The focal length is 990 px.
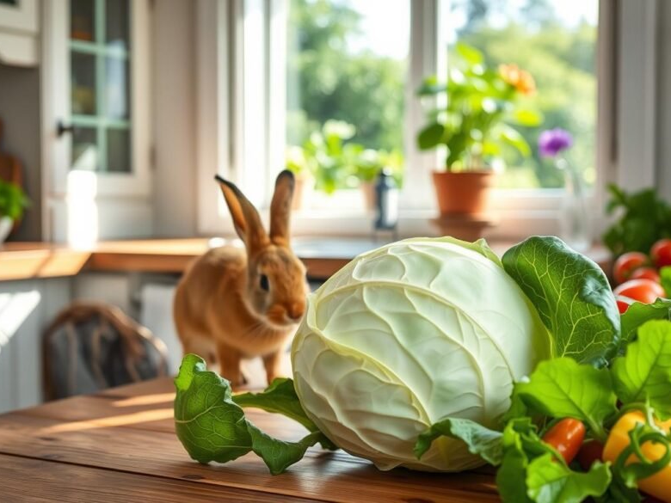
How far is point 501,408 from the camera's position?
56 centimetres

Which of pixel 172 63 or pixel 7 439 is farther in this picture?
pixel 172 63

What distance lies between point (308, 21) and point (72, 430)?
2.59 meters

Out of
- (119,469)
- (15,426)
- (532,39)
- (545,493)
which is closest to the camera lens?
(545,493)

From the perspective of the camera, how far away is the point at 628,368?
0.49m

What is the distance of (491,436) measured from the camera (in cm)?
50

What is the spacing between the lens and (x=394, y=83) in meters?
3.09

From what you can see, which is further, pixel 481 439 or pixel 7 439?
pixel 7 439

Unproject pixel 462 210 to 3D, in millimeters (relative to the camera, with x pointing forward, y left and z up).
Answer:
(2638, -338, 110)

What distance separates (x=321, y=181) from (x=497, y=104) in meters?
0.68

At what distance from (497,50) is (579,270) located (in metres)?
2.55

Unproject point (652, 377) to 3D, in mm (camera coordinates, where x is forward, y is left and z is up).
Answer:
(483, -154, -61)

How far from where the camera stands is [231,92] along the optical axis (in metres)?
3.17

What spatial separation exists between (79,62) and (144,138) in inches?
14.0

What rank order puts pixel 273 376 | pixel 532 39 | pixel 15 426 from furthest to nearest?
pixel 532 39, pixel 273 376, pixel 15 426

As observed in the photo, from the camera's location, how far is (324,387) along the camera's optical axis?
578 millimetres

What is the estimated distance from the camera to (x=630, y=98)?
2527 mm

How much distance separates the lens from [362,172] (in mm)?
2985

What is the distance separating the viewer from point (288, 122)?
327cm

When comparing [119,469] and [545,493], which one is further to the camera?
[119,469]

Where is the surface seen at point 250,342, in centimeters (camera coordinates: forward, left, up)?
(92, 8, -9)

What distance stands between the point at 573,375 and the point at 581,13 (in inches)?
98.0

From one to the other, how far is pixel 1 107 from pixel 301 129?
94cm
